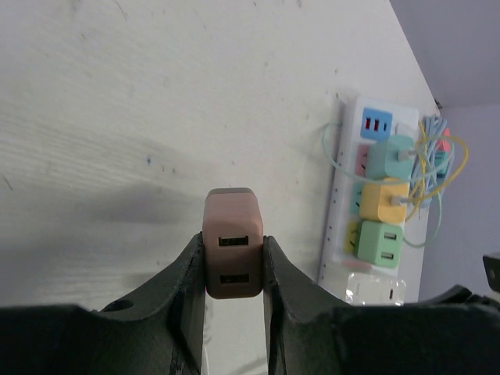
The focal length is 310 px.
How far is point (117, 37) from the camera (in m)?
0.161
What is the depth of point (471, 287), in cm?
69.8
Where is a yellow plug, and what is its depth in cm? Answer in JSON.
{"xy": [377, 207], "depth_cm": 28.7}
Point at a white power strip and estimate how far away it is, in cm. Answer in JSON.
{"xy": [342, 222], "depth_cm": 31.5}
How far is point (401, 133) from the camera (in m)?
0.329
